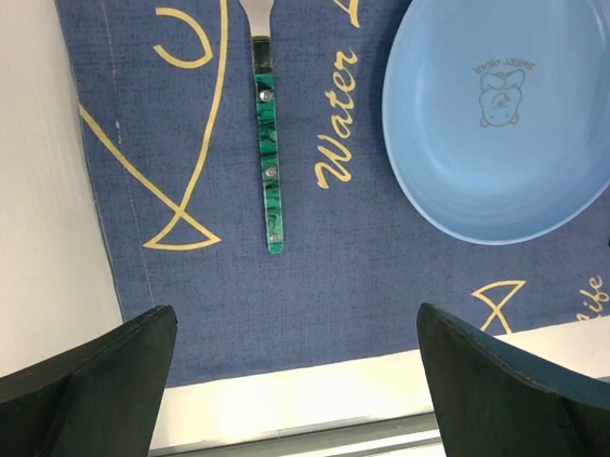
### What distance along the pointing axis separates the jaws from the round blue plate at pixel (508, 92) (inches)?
Still 7.6 inches.

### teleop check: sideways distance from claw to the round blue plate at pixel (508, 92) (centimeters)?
For the round blue plate at pixel (508, 92): 14.6 centimeters right.

